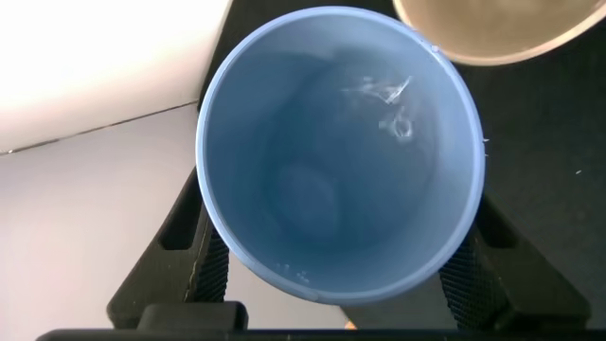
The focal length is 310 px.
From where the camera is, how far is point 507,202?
22.2 cm

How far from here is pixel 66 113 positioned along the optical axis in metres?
0.354

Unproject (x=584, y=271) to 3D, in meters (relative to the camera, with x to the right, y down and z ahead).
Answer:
(0.193, 0.069, 0.204)

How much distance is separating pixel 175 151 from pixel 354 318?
0.337 metres

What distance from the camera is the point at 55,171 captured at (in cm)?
36.8

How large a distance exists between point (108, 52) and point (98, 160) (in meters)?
0.150

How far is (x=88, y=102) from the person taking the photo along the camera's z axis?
36.0 cm

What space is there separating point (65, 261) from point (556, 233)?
0.456m

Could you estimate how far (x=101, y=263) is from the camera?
1.139ft

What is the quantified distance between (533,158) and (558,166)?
1.4 cm

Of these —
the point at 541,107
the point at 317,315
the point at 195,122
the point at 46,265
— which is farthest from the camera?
the point at 195,122

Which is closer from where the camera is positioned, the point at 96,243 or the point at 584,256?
the point at 584,256

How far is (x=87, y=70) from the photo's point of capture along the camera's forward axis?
319mm

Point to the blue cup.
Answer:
(342,151)

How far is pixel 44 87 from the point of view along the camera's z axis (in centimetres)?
30.8

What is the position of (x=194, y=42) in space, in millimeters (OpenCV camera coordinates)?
(-124, -154, 369)

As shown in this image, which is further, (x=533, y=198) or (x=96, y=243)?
(x=96, y=243)

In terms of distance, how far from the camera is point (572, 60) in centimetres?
17.4
